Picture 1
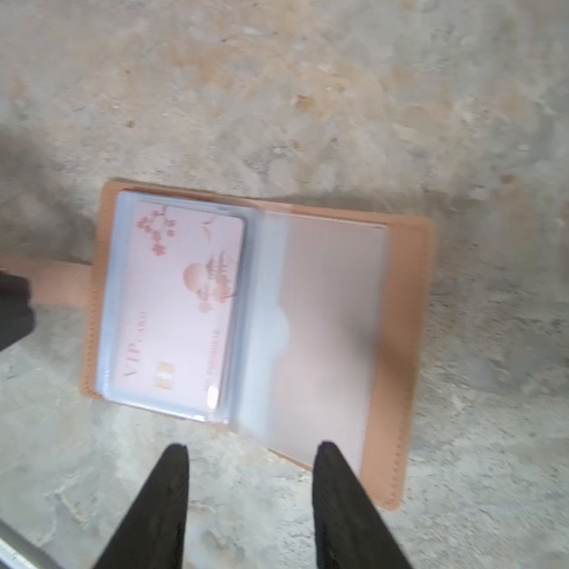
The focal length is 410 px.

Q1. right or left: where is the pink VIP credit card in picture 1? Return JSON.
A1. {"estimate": "left"}

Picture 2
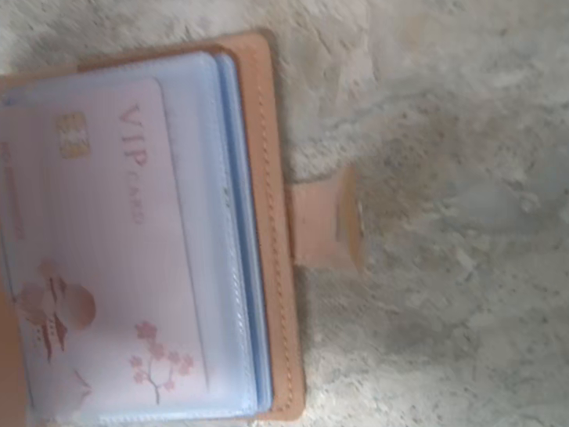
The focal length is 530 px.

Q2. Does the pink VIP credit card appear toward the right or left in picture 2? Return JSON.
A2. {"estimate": "left"}

